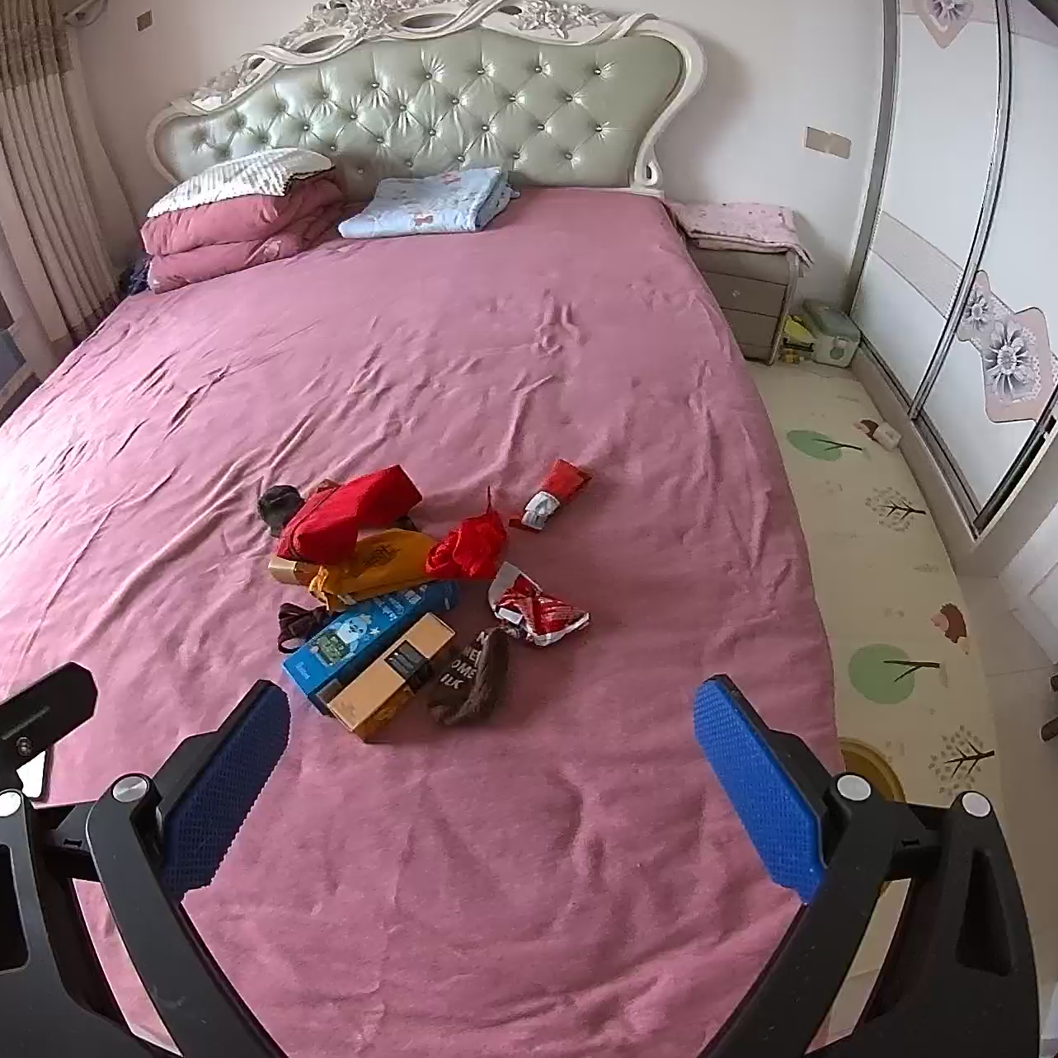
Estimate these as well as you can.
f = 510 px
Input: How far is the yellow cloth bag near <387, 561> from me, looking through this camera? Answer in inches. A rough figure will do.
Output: 18 inches
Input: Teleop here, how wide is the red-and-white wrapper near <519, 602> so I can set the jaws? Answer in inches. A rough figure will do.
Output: 2 inches
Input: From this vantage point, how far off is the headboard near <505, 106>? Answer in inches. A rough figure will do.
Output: 48 inches
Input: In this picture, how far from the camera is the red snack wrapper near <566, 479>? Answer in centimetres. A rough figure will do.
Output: 56 centimetres
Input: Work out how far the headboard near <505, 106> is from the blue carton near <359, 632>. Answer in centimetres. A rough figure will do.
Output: 172 centimetres
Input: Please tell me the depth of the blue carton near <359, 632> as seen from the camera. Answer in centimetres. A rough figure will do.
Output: 43 centimetres
